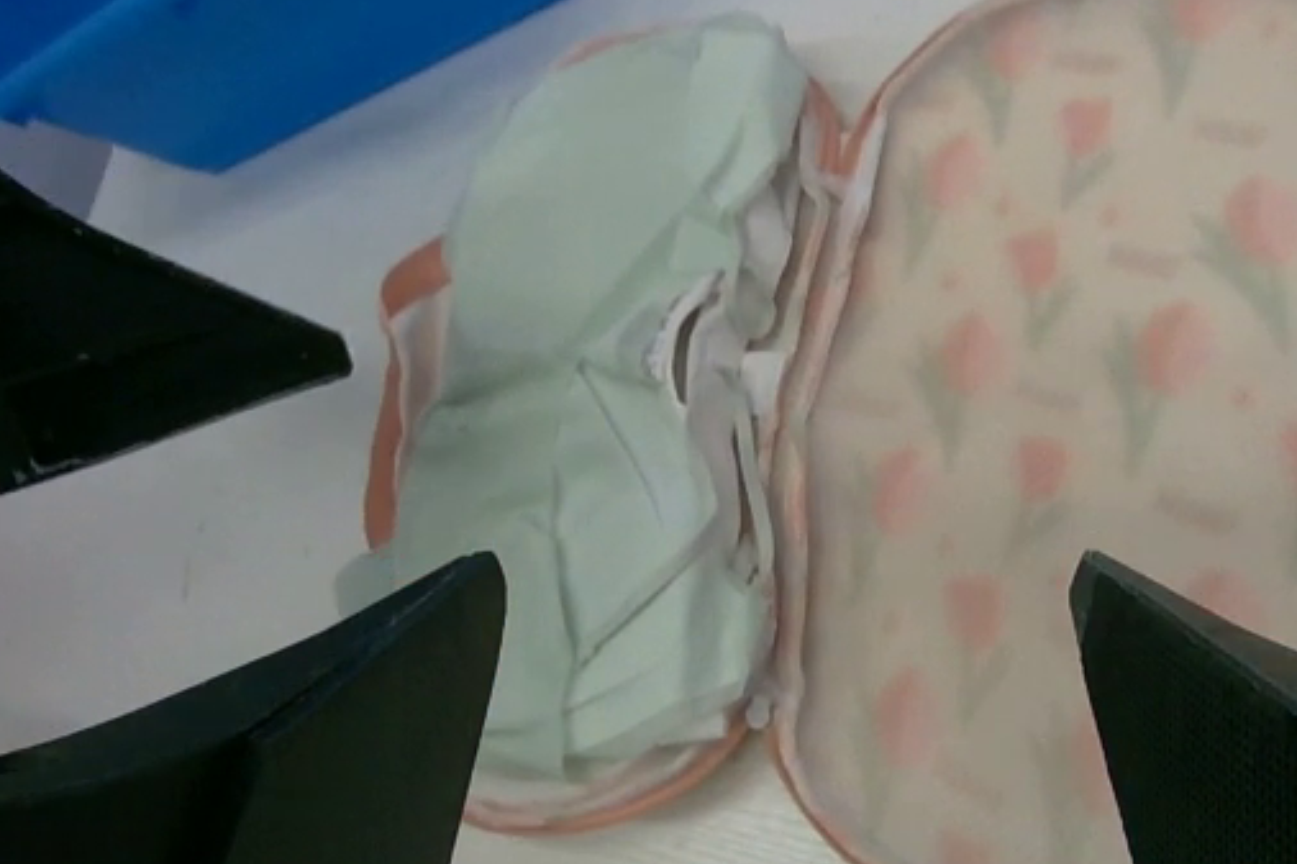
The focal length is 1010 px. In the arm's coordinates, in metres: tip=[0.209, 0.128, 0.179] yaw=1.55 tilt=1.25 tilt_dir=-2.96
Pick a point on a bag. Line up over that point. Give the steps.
Bag: at (783, 565)
Spot straight below the gripper: (1088, 650)
Error right in the picture ≈ -0.097 m
Error up in the picture ≈ 0.032 m
Picture right, in the arm's axes = (cos(yaw), sin(yaw)) = (cos(1.55), sin(1.55)) = (0.021, 1.000)
Picture up, in the arm's axes = (-sin(yaw), cos(yaw)) = (-1.000, 0.021)
Move = error right * picture right + error up * picture up = -0.097 * (0.021, 1.000) + 0.032 * (-1.000, 0.021) = (-0.034, -0.096) m
Target = tip + move = (0.209, 0.128) + (-0.034, -0.096) = (0.175, 0.032) m
Length of the move = sqrt((-0.034)^2 + (-0.096)^2) = 0.102 m
Lined up before moving (within 0.02 m)? 0.102 >= 0.02, so no
